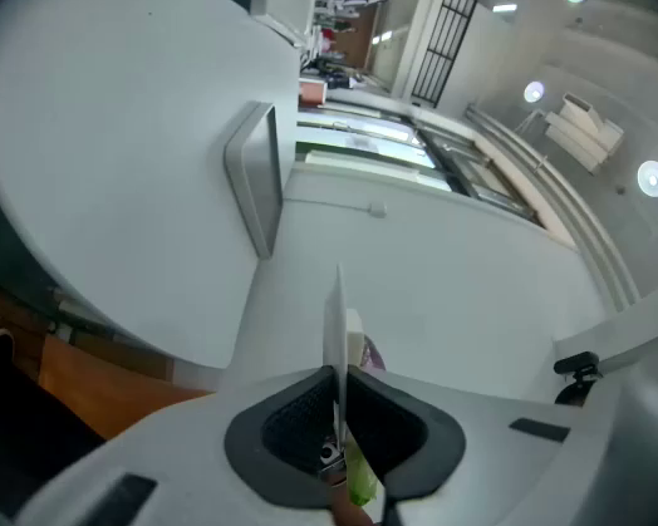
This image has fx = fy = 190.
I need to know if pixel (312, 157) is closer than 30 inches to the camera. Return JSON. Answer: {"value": false}
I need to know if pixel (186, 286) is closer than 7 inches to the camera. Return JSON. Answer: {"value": false}
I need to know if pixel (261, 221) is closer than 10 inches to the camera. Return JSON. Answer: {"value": false}
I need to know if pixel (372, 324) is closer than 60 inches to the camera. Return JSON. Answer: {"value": true}
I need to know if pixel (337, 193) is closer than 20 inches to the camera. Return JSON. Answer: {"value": false}
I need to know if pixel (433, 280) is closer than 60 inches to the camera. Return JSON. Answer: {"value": true}
